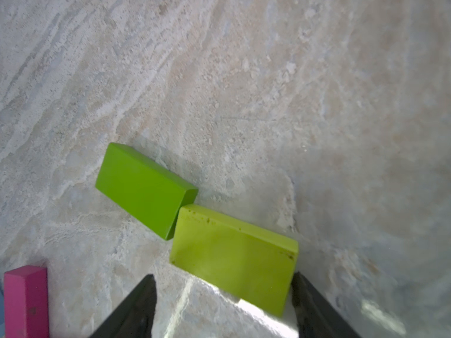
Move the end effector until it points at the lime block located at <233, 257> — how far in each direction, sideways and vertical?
Right by 0.2 cm, up by 1.1 cm.
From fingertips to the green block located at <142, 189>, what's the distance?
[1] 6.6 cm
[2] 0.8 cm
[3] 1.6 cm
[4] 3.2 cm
1
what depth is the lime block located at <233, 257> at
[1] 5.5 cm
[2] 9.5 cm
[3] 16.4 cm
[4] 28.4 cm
2
